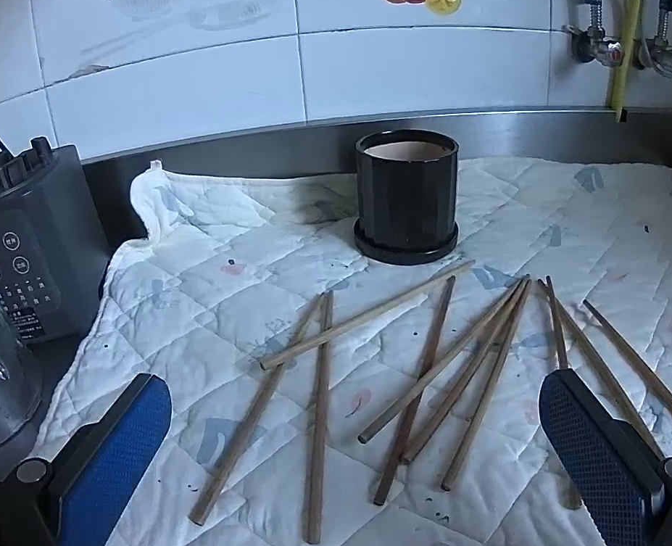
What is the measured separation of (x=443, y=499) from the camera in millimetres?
237

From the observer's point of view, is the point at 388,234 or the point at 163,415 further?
the point at 388,234

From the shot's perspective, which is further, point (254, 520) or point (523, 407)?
point (523, 407)

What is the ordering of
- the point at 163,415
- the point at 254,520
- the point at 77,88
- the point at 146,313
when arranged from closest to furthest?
1. the point at 163,415
2. the point at 254,520
3. the point at 146,313
4. the point at 77,88

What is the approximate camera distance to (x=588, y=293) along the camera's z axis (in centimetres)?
38.0

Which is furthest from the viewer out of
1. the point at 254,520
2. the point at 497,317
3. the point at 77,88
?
the point at 77,88

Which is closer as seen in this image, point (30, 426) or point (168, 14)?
point (30, 426)

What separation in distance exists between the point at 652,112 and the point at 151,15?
715mm

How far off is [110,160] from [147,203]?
77 millimetres

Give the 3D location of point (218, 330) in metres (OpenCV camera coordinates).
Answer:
(-0.103, 0.051, 0.383)

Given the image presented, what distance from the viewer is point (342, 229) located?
51.3cm

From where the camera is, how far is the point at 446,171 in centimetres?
40.4

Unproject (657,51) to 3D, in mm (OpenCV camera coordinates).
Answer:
(462, -311, 459)

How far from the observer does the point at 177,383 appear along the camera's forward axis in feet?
1.084

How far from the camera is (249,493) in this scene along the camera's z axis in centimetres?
25.1

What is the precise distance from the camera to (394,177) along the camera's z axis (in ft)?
1.327

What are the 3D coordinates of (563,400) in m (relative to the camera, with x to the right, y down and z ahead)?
(0.054, 0.032, 0.095)

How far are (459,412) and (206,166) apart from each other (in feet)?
1.273

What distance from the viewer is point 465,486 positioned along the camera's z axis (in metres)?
0.241

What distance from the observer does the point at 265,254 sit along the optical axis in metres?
0.482

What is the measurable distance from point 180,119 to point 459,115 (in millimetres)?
342

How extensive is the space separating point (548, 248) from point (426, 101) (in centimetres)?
23.4

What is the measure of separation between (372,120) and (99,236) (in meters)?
0.346
